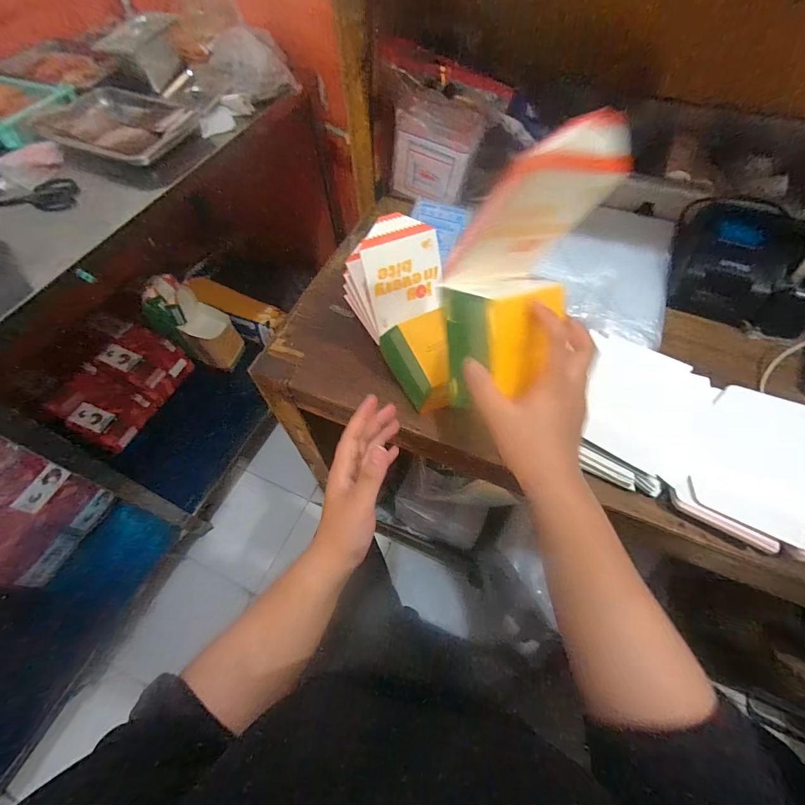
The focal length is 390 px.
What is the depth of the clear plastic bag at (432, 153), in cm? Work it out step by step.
Edge pixels: (435, 91), (436, 202)
Actual size ≈ 18.2 cm
Apparent size = √((436 - 435)² + (202 - 91)²) = 111 px
Depth = focal length × actual size / apparent size = 390 × 18.2 / 111 = 63.9 cm
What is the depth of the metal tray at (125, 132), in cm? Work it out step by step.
Edge pixels: (46, 112), (181, 143)
Actual size ≈ 28.2 cm
Apparent size = √((181 - 46)² + (143 - 112)²) = 139 px
Depth = focal length × actual size / apparent size = 390 × 28.2 / 139 = 79.1 cm
